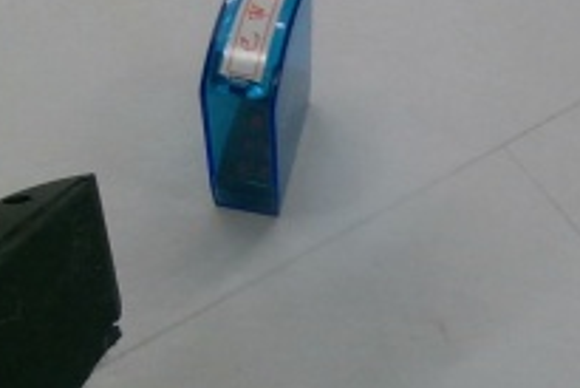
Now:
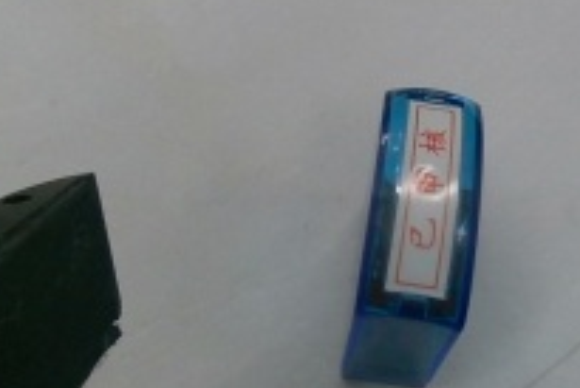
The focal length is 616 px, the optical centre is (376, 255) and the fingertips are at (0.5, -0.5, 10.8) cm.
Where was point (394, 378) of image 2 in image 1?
[252, 203]
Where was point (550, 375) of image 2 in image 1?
[379, 217]
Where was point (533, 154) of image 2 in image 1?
[388, 69]
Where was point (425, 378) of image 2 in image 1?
[277, 202]
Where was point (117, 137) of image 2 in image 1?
[59, 32]
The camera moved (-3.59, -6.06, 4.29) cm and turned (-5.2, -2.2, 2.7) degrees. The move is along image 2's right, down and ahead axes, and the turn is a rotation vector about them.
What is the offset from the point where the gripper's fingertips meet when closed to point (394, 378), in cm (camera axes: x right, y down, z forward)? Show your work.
In image 1: (252, 203)
Lens distortion: small
With the camera's turn undone = (252, 203) rotated by (5.2, 2.2, -2.7) degrees = (272, 152)
Disparity in y = 152 − 378 = -226 px
Pixels from centre = 152 − 255 = -103 px
Depth = (focal length × move down − pixels from centre × move ahead) ÷ disparity = (616 × (-6.06) − (-103) × 4.29) ÷ (-226) = (-3732.96 − (-441.87)) ÷ (-226) = -3291.09 ÷ (-226) = 14.6 cm
Right of the camera = (x − centre x) × depth ÷ focal length = (394 − 376) × 14.6 ÷ 616 = 0.4 cm
Down from the camera = (y − centre y) × depth ÷ focal length = (378 − 255) × 14.6 ÷ 616 = 2.9 cm
Offset = (right, down, depth) − fingertips = (0.4, 2.9, 14.6) − (0.5, -0.5, 10.8) = (-0.1, 3.4, 3.8) cm
Would closing now pinch that exact spot? no
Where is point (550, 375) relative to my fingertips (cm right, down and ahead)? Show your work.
In image 1: (379, 217)
Lens distortion: small
With the camera's turn undone = (379, 217) rotated by (5.2, 2.2, -2.7) degrees = (400, 160)
Disparity in y = 160 − 375 = -215 px
Pixels from centre = 160 − 255 = -95 px
Depth = (focal length × move down − pixels from centre × move ahead) ÷ disparity = (616 × (-6.06) − (-95) × 4.29) ÷ (-215) = (-3732.96 − (-407.55)) ÷ (-215) = -3325.41 ÷ (-215) = 15.5 cm
Right of the camera = (x − centre x) × depth ÷ focal length = (550 − 376) × 15.5 ÷ 616 = 4.4 cm
Down from the camera = (y − centre y) × depth ÷ focal length = (375 − 255) × 15.5 ÷ 616 = 3.0 cm
Offset = (right, down, depth) − fingertips = (4.4, 3.0, 15.5) − (0.5, -0.5, 10.8) = (3.9, 3.5, 4.7) cm
Would closing now pinch that exact spot? no
